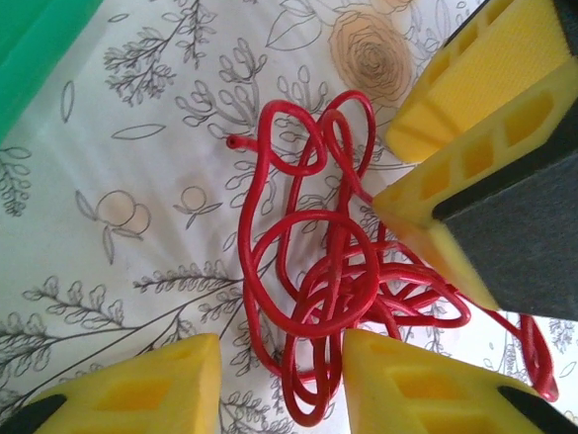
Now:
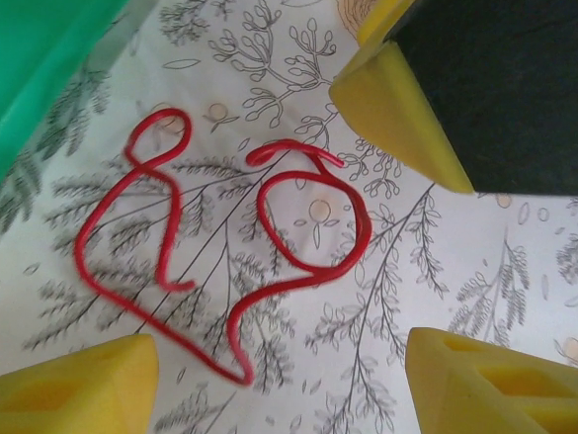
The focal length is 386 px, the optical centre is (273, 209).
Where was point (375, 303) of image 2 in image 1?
hidden
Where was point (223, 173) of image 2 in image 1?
[206, 285]
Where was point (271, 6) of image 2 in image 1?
[254, 49]
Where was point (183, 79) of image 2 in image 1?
[143, 154]
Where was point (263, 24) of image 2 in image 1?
[245, 73]
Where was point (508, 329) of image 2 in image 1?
hidden
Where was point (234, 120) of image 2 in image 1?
[216, 208]
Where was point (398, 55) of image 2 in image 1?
moved
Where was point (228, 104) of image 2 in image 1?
[207, 186]
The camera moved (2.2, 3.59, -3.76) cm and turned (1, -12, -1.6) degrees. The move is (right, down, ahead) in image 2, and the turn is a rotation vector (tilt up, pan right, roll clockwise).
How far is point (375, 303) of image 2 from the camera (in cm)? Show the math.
Same point in image 1: hidden, so can't triangulate
Depth by eye: about 15.1 cm
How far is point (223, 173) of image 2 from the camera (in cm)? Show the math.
Same point in image 1: (206, 285)
Lens distortion: small
Without the rotation = (206, 285) rotated by (-1, 12, 1.6) degrees = (285, 290)
Disparity in y = 290 - 173 = 117 px
Pixels from centre = 290 - 209 = 81 px
Depth = (focal length * move down - pixels from centre * move ahead) / disparity = (386 * 3.59 - 81 * (-3.76)) / 117 = (1385.74 - (-304.56)) / 117 = 1690.3 / 117 = 14.4 cm
